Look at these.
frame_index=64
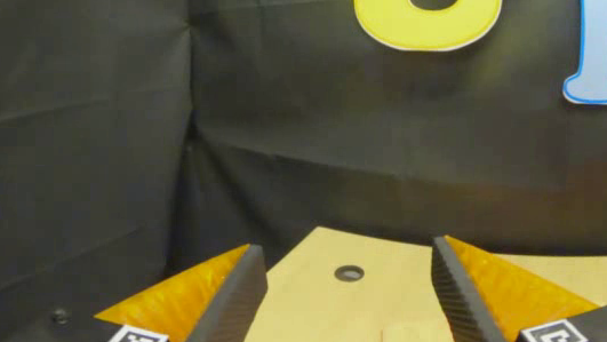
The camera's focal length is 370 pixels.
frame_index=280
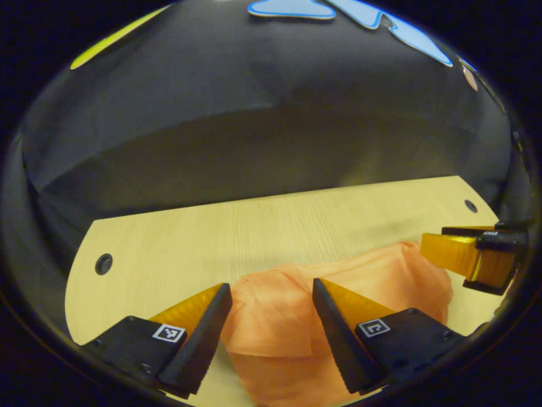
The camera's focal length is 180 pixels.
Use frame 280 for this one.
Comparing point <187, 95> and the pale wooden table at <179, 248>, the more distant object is the pale wooden table at <179, 248>.
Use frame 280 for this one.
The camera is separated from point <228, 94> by 18.7 cm.
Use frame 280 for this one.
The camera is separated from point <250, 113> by 21.3 cm.
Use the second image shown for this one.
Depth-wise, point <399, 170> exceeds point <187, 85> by 14.5 cm.
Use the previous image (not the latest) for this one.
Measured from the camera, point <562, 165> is 58.9 cm away.
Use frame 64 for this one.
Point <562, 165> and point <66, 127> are 112.9 cm apart.
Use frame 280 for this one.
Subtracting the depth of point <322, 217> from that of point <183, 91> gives -11.8 cm.
